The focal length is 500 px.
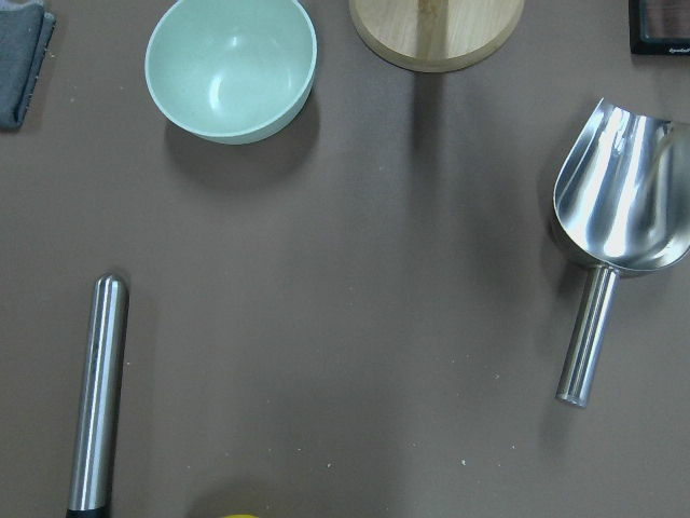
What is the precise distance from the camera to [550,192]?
1.277 feet

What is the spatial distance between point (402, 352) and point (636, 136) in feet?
0.787

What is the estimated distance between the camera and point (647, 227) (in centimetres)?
34.9

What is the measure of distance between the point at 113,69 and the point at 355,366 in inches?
13.50

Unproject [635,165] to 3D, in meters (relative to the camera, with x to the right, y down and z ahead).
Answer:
(0.214, -0.068, 0.368)

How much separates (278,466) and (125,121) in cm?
31.9

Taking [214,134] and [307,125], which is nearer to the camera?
[214,134]

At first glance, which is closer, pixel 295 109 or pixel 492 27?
pixel 295 109

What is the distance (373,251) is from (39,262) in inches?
11.13

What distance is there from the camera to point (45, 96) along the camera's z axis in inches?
17.90

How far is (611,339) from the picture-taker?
0.362 metres

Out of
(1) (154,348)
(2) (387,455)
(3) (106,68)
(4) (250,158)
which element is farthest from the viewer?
(3) (106,68)

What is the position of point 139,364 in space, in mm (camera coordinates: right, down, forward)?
(-163, 84, 394)

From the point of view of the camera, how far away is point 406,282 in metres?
0.386

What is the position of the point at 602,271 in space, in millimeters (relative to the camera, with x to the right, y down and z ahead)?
(168, 9, 328)

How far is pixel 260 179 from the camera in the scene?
41.6cm

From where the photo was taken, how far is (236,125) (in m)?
0.416

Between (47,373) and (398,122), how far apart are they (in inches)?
13.79

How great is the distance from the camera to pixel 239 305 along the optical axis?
1.297 feet

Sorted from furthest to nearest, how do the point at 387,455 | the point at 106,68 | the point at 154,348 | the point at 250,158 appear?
the point at 106,68 > the point at 250,158 > the point at 154,348 > the point at 387,455

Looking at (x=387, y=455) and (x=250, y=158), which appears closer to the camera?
(x=387, y=455)

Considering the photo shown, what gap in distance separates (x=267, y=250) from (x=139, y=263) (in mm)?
108

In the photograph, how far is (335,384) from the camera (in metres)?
0.376
